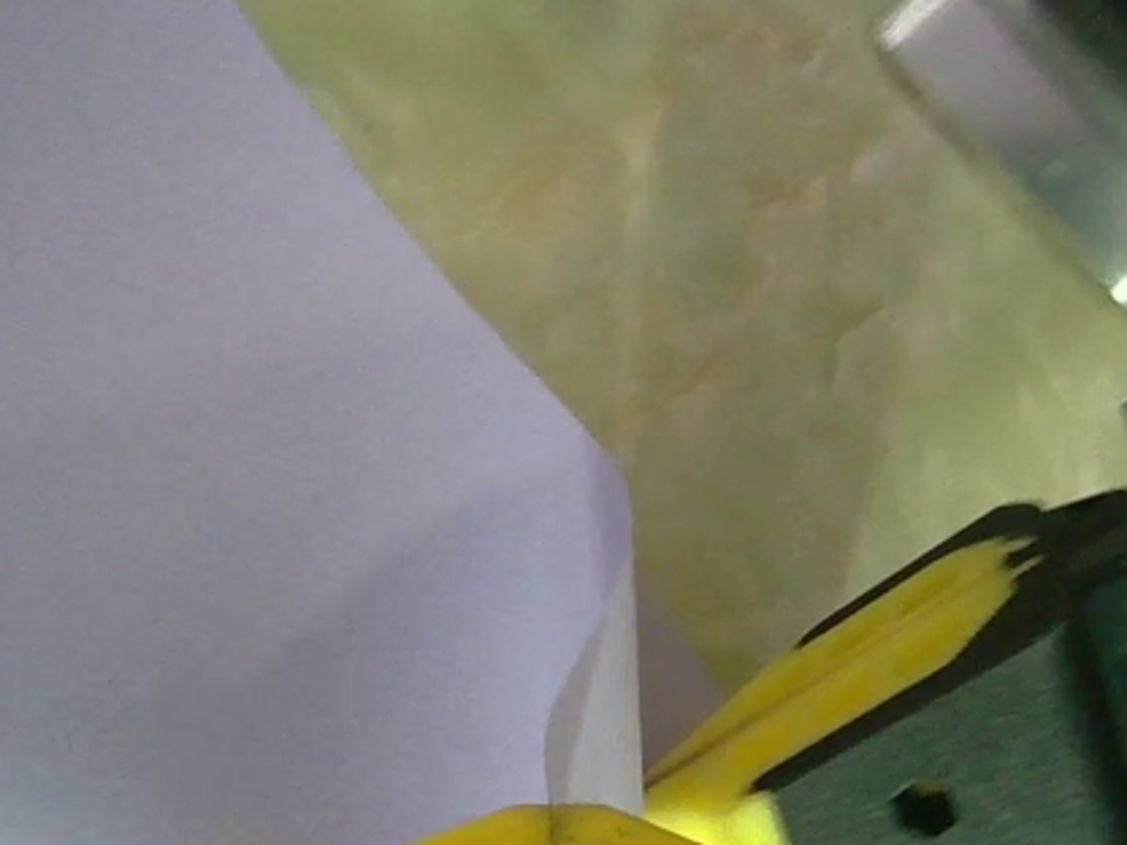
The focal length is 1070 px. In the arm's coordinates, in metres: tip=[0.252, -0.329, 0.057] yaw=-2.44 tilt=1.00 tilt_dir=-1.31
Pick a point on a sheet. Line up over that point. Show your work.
Sheet: pixel (79, 494)
Where the gripper would land: (358, 809)
Gap right in the picture ~ -0.037 m
Gap up in the picture ~ 0.032 m
Picture right, in the arm's axes = (cos(yaw), sin(yaw)) = (cos(-2.44), sin(-2.44)) = (-0.764, -0.645)
Picture up, in the arm's axes = (-sin(yaw), cos(yaw)) = (0.645, -0.764)
Move = gap right * picture right + gap up * picture up = -0.037 * (-0.764, -0.645) + 0.032 * (0.645, -0.764) = (0.049, -0.001) m
Target = tip + move = (0.252, -0.329) + (0.049, -0.001) = (0.301, -0.330) m
Distance to move = sqrt(0.049**2 + (-0.001)**2) = 0.049 m
Lined up already (within 0.02 m)? 0.049 >= 0.02, so no
